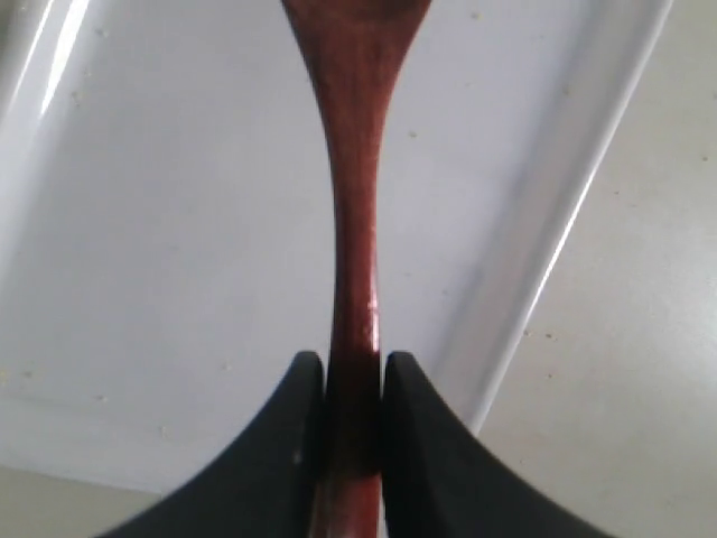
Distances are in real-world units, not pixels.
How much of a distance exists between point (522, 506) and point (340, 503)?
0.140ft

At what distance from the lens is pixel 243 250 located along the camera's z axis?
18.8 cm

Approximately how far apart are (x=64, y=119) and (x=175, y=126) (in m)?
0.031

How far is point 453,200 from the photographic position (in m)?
0.209

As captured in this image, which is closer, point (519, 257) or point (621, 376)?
point (519, 257)

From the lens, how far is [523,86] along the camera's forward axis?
0.688 feet

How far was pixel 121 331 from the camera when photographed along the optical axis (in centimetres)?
18.1

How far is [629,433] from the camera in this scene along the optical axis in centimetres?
26.7

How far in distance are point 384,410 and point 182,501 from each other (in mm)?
49

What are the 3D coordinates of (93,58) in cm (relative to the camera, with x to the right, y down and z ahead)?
(-7.6, -5.4, 16.3)

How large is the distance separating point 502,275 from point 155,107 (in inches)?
5.59

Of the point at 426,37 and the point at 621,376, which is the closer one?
the point at 426,37

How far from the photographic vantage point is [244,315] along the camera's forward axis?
192 millimetres

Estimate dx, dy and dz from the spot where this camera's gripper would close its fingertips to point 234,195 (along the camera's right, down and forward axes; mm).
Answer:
(-40, -48, 63)

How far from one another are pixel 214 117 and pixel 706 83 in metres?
0.207

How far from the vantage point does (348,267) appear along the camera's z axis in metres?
0.104

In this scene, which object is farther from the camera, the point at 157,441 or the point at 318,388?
the point at 157,441

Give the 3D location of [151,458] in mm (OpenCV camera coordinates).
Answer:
(-70, 74, 192)

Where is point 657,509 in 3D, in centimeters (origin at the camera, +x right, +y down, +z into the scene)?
(15.4, 13.5, 28.6)

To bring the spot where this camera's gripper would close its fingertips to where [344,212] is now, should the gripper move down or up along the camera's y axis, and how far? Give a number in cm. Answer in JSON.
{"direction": "up", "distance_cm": 3.8}

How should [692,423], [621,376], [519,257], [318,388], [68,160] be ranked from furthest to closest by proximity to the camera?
[692,423] → [621,376] → [519,257] → [68,160] → [318,388]

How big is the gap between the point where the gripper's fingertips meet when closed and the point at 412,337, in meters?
0.098

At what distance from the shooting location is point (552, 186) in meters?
0.220

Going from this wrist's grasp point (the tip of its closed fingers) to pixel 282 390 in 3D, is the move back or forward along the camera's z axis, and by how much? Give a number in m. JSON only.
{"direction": "back", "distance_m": 0.023}

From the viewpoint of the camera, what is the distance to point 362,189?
10.5 centimetres

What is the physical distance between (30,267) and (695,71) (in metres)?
0.263

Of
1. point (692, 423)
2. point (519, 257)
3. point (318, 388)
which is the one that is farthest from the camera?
point (692, 423)
